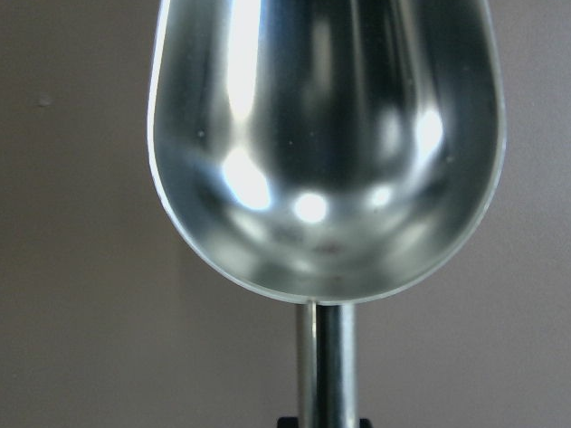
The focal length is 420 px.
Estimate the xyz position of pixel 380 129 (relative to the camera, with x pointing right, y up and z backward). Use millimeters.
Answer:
(30, 26, -131)

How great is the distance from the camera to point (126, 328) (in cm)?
22.6

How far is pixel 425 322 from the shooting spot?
9.11 inches

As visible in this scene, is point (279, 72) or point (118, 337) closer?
point (279, 72)

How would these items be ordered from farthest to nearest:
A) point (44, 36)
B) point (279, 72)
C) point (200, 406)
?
point (200, 406) > point (44, 36) > point (279, 72)

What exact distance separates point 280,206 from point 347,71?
4.7 cm

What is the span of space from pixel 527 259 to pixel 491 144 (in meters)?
0.126

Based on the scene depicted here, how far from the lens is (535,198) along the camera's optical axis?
0.224 metres

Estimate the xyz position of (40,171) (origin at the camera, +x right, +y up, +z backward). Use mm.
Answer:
(-125, 22, -214)

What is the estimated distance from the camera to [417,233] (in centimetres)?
13.2

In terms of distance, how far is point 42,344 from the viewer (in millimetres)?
225

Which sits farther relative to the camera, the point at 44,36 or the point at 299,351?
the point at 44,36

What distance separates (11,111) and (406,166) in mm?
195

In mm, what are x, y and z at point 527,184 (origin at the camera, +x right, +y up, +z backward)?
(130, 16, -223)

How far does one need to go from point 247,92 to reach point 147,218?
0.115 metres

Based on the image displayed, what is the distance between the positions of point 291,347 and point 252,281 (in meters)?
0.127

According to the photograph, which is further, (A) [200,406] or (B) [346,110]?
(A) [200,406]

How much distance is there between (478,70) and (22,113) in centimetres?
20.8

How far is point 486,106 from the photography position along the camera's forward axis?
5.17 inches

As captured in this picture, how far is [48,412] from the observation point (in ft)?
0.754

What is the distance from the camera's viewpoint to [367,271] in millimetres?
126

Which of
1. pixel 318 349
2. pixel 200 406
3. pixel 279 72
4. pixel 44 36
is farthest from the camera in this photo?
pixel 200 406

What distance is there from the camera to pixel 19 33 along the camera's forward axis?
8.05 inches
